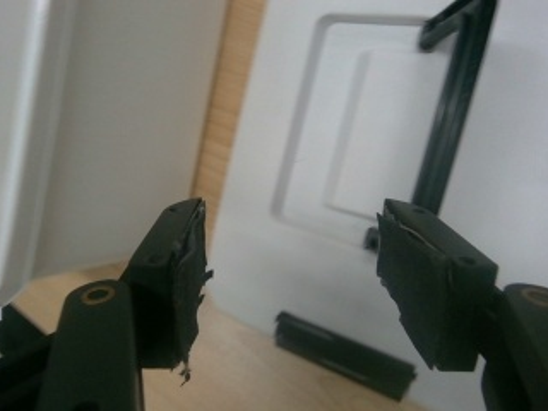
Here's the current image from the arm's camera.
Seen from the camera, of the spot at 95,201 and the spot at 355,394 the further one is the spot at 355,394.
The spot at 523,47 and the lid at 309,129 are 0.098 m apart.
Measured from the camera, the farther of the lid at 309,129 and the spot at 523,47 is the lid at 309,129.
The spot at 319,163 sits 0.195 m from the camera.
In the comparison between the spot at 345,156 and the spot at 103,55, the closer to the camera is the spot at 103,55.
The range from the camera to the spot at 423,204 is 0.140 m.
